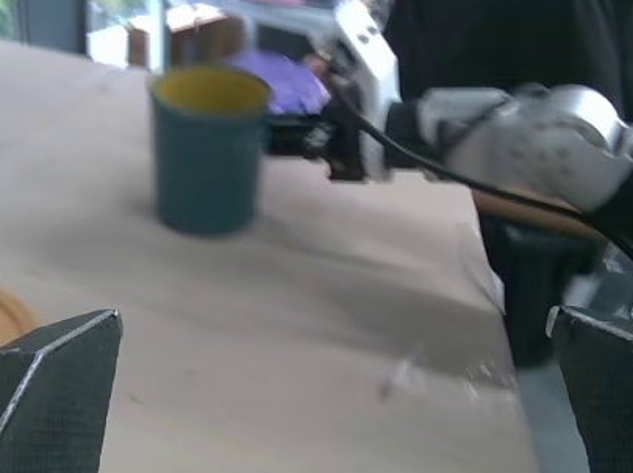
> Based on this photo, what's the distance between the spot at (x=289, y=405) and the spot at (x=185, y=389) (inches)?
Just about 2.0 inches.
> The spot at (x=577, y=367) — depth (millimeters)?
Somewhere near 96 millimeters.
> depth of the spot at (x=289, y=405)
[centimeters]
28.8 centimeters or so.
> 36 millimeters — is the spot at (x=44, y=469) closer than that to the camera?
No.
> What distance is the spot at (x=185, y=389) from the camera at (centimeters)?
Roughly 28.3 centimeters.
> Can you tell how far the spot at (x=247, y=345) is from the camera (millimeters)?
320 millimeters or so.
